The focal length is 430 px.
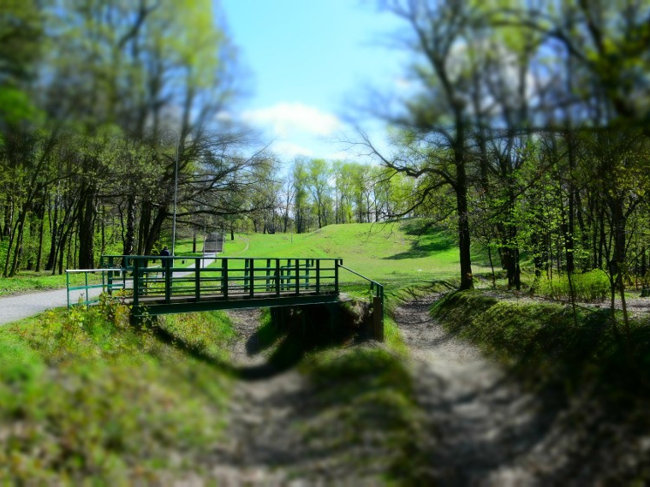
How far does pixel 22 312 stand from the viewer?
10266 mm

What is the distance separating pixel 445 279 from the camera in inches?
1125

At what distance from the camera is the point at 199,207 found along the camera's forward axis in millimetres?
17137

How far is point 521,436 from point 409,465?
0.39 metres

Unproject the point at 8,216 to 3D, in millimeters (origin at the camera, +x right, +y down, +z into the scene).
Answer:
(-16671, -1448, 23209)

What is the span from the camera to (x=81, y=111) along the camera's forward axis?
160 cm

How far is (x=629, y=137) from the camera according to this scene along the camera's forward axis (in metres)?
2.02

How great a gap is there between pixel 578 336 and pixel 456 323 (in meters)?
5.92

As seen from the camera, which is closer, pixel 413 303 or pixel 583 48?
pixel 583 48

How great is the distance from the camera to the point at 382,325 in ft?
39.1

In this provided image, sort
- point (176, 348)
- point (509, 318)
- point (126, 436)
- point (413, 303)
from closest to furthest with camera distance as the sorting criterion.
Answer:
point (126, 436) < point (176, 348) < point (509, 318) < point (413, 303)

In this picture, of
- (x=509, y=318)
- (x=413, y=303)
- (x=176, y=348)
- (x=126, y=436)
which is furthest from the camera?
(x=413, y=303)

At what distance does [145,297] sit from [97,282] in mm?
5967

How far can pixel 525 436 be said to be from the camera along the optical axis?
54.6 inches

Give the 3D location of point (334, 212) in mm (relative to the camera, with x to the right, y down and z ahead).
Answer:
(97, -308, 4261)

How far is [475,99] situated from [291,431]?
1409 mm

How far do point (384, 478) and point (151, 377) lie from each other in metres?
0.83

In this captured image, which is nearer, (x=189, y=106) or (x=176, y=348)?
(x=189, y=106)

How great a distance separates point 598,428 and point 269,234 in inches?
818

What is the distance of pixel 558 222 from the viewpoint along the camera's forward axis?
13.8 meters

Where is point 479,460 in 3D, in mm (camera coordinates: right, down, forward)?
(496, 699, 1353)

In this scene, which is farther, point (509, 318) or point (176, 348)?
point (509, 318)

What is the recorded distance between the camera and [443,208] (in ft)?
49.6
